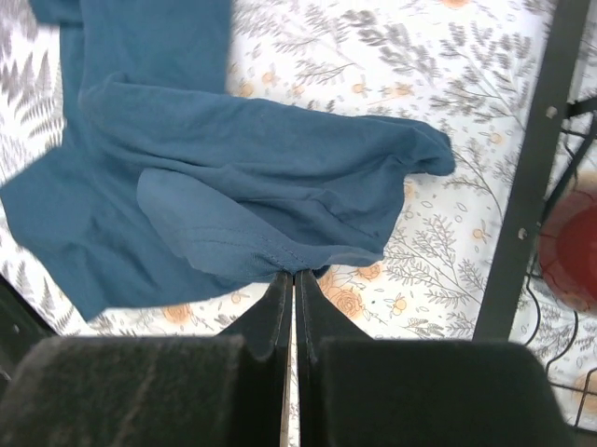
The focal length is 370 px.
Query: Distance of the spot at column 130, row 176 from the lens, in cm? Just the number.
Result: 35.9
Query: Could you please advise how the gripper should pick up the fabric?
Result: Pinch a raised fold and lift gently
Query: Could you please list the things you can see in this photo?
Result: A crumpled teal cloth on a patterned surface, black gripper jaws, a dark metal bar with thin black wires, and part of a rounded red object.
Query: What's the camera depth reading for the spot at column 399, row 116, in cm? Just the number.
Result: 34.5
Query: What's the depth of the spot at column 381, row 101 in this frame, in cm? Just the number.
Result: 34.6
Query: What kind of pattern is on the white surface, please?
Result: Leafy sprigs with small orange flowers
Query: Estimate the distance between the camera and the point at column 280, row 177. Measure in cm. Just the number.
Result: 32.2
